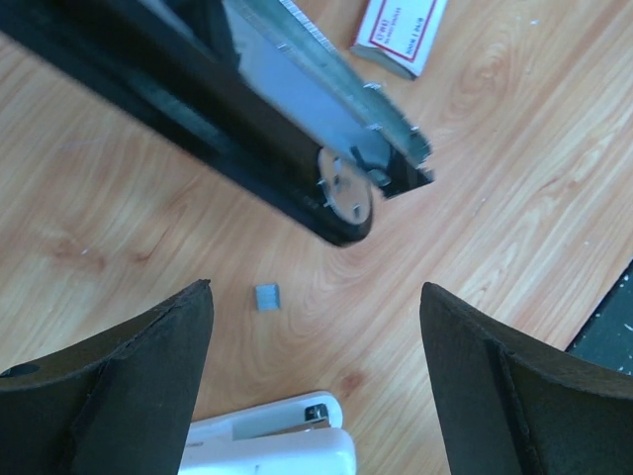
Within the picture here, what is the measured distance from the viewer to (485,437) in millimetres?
92

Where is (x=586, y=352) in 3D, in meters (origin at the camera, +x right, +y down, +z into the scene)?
(0.185, 0.079, 0.289)

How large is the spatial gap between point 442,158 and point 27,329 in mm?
242

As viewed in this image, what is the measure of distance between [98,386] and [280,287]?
0.170 meters

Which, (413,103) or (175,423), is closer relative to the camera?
(175,423)

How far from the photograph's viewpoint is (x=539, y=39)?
250mm

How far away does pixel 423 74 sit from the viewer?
23.9 cm

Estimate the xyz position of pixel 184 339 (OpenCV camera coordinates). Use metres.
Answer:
(-0.036, 0.028, 0.116)

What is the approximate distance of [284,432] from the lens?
235 millimetres

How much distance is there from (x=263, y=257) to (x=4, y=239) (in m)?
0.127

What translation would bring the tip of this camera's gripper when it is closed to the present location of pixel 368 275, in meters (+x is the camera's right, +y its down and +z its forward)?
(0.031, 0.003, 0.101)

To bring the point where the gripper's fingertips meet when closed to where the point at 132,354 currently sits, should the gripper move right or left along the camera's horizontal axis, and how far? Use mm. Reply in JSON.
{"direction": "left", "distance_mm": 36}

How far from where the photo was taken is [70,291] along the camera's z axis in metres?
0.218

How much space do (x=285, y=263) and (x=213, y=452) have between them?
0.335ft

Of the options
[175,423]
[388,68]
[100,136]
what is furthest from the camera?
[388,68]

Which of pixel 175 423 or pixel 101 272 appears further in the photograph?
pixel 101 272

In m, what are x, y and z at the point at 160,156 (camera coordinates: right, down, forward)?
(-0.079, -0.041, 0.218)

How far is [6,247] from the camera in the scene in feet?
0.686

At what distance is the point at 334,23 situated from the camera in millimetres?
226

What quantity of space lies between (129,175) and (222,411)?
0.459 feet

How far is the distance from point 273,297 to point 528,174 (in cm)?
17.2

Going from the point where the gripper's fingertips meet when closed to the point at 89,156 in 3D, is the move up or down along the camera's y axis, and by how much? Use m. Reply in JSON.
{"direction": "up", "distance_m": 0.059}

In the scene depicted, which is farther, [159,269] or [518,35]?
[518,35]

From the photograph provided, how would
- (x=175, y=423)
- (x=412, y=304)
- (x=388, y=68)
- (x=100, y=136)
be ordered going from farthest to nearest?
(x=412, y=304)
(x=388, y=68)
(x=100, y=136)
(x=175, y=423)

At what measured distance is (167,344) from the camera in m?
0.103

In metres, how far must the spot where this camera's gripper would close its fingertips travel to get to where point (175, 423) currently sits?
0.061

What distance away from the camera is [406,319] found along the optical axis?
25.9cm
